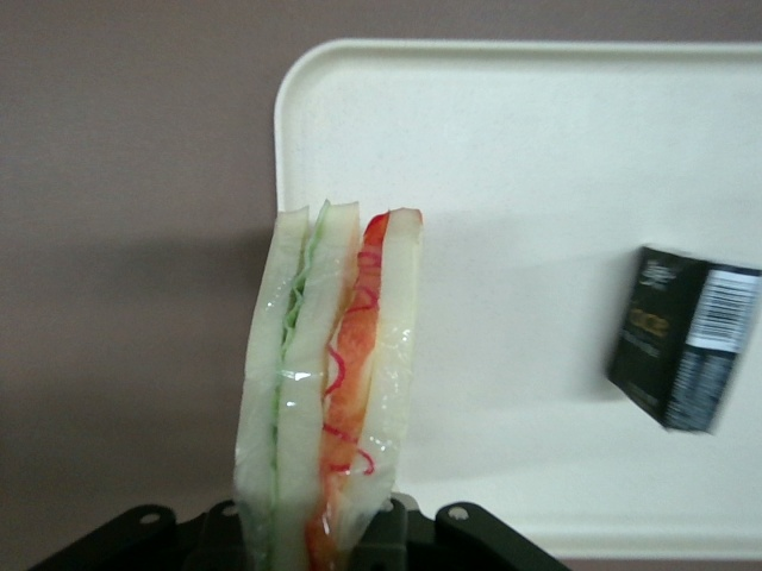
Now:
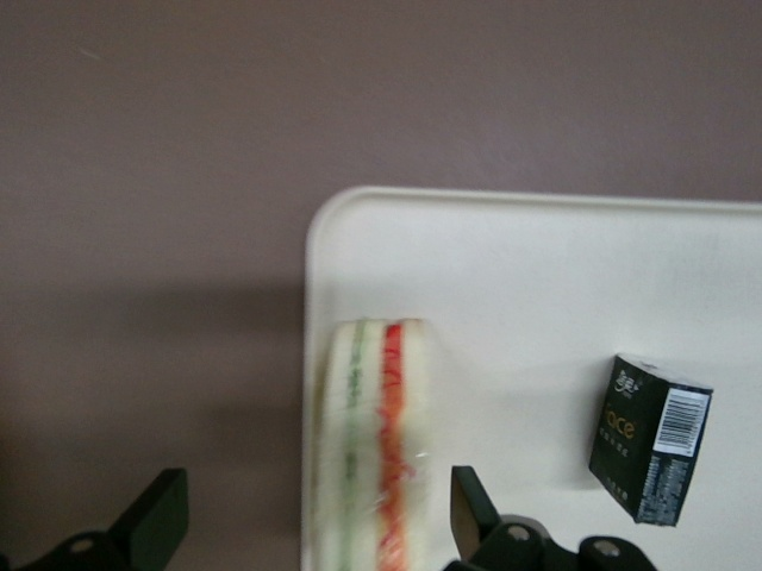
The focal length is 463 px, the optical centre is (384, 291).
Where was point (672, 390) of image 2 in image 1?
[713, 272]
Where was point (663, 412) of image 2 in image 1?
[701, 299]
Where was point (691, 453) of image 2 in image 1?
[734, 348]
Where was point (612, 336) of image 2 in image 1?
[639, 223]
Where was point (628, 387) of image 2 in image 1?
[659, 277]
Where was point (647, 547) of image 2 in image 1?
[675, 460]
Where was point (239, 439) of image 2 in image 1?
[210, 355]
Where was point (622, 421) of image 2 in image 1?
[650, 318]
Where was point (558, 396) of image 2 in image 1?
[574, 296]
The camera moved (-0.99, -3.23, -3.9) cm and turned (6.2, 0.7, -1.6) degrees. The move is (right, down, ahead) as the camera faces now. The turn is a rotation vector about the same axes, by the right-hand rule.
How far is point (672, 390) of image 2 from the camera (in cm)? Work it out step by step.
Same point in image 1: (713, 272)
Lens distortion: small
Without the rotation = (713, 272) rotated by (-6.2, -0.7, 1.6) degrees = (705, 331)
Shift in y = 331 - 390 = -59 px
Pixels from centre = 331 - 291 = 40 px
Depth = (focal length · move down - pixels from centre · move ahead) / shift = (463 · (-3.23) - 40 · (-3.9)) / (-59) = (-1495.49 - (-156)) / (-59) = -1339.49 / (-59) = 22.7 cm
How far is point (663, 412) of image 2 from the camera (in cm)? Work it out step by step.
Same point in image 1: (701, 299)
Lens distortion: small
Without the rotation = (701, 299) rotated by (-6.2, -0.7, 1.6) degrees = (694, 358)
Shift in y = 358 - 412 = -54 px
Pixels from centre = 358 - 291 = 67 px
Depth = (focal length · move down - pixels from centre · move ahead) / shift = (463 · (-3.23) - 67 · (-3.9)) / (-54) = (-1495.49 - (-261.3)) / (-54) = -1234.19 / (-54) = 22.9 cm
